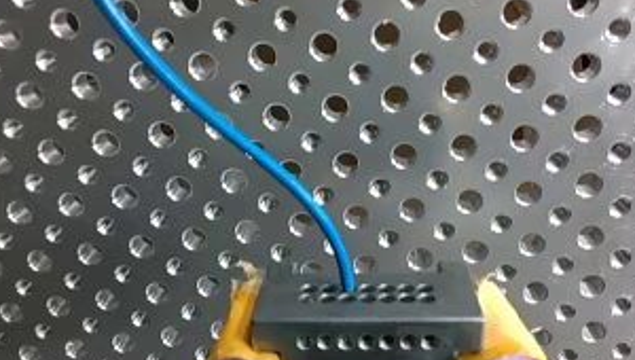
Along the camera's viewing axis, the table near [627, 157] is 0.208 metres out.
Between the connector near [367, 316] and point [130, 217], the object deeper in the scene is point [130, 217].
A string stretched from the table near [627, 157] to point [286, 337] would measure 0.151 metres.
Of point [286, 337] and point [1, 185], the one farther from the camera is point [1, 185].
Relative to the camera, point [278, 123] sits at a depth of 0.220 metres.
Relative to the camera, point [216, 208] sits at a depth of 0.235 metres.
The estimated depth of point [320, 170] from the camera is 0.221 metres.
